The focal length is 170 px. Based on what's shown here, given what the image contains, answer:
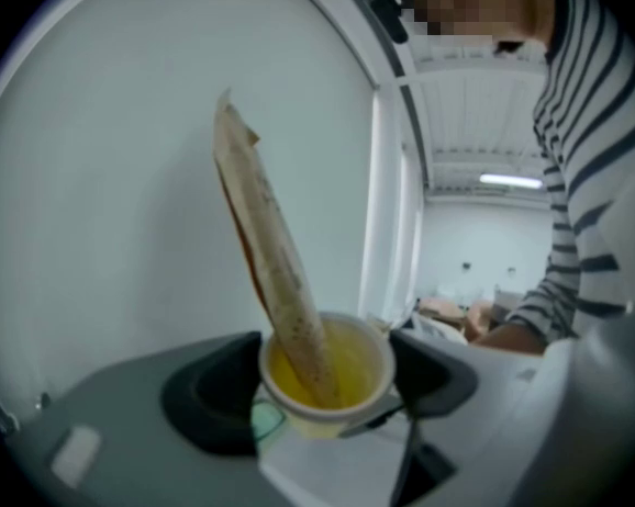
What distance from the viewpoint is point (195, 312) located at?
0.32 m

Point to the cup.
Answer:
[358,368]

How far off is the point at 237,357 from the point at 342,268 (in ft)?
2.62

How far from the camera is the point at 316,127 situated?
22.72 inches

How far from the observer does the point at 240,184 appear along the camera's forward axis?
0.07m

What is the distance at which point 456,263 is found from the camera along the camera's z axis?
2.88m

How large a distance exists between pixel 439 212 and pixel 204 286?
4.14m

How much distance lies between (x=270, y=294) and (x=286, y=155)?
0.54 m

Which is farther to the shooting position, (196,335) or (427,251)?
(427,251)

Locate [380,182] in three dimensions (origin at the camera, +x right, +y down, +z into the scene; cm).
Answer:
(42.5, -48.2, 102.1)

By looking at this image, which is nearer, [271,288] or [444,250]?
[271,288]

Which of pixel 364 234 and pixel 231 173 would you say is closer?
pixel 231 173

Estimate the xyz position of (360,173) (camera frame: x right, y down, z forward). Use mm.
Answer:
(260, -485, 924)

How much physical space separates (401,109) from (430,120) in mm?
682

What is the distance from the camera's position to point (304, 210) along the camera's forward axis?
58.6 cm

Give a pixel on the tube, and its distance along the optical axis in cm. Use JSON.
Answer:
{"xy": [269, 257], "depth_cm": 7.5}

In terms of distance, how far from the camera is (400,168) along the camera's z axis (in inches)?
39.66

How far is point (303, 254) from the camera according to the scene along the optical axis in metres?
0.61

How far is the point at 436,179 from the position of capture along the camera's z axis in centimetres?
274.4
